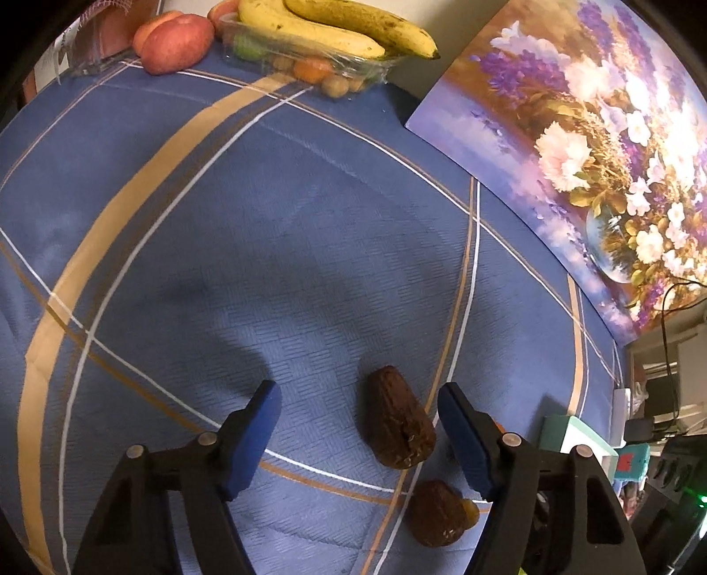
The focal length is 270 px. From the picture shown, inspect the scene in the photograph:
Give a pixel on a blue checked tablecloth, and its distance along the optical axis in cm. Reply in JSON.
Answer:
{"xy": [220, 247], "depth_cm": 13.0}

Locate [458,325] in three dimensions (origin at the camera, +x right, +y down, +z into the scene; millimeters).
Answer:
(70, 10, 179)

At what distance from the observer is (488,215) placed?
0.770ft

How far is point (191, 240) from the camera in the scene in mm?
123

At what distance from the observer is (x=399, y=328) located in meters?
0.16

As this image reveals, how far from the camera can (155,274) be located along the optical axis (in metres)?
0.11

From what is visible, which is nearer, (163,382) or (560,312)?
(163,382)

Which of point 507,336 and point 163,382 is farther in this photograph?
point 507,336

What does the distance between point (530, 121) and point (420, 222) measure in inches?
6.78

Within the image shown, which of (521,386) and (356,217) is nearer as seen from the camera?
(356,217)

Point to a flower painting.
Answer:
(596,146)

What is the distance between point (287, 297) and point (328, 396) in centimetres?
5.5

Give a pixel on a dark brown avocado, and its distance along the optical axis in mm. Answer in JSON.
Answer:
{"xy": [400, 424], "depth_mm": 122}

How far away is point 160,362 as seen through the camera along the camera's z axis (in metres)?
0.10

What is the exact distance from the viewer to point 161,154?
0.12 m

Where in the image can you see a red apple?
(176,44)

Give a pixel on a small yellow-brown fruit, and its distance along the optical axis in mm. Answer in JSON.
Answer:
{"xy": [469, 511], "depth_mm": 130}

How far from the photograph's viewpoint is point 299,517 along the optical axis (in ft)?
0.36

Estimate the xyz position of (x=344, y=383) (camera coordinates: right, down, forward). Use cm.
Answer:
(-0.7, 3.8, 13.9)

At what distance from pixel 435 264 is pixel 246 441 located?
0.16m

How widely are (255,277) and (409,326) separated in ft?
0.31

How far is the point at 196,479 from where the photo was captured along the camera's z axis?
4.9 cm
